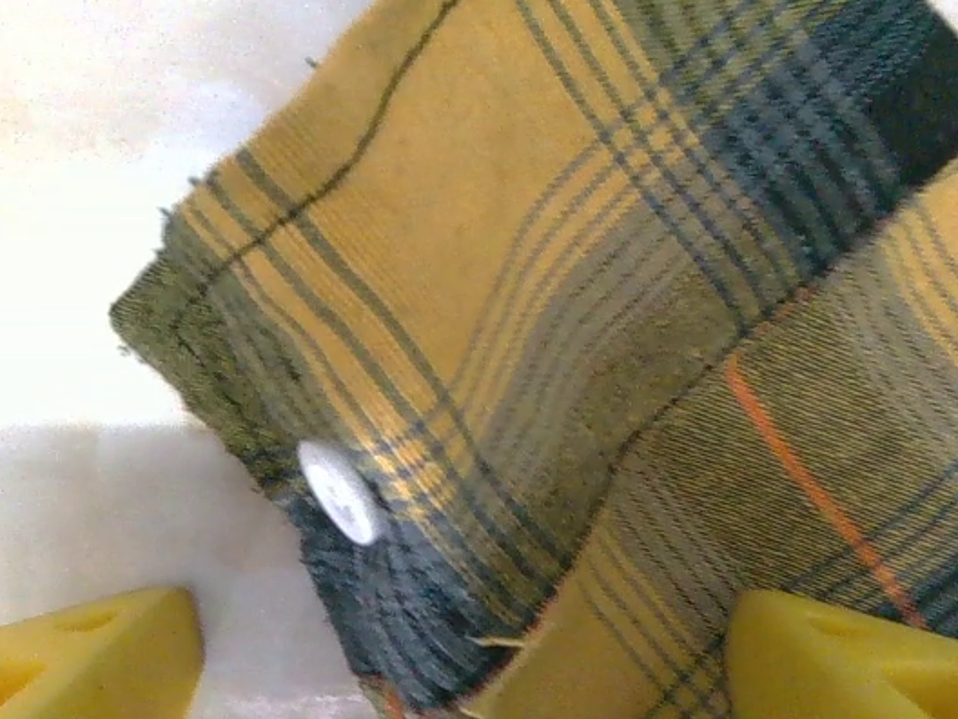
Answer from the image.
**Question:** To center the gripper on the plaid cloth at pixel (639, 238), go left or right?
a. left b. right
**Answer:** b

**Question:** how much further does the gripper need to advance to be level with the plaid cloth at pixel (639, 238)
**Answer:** 0.8cm

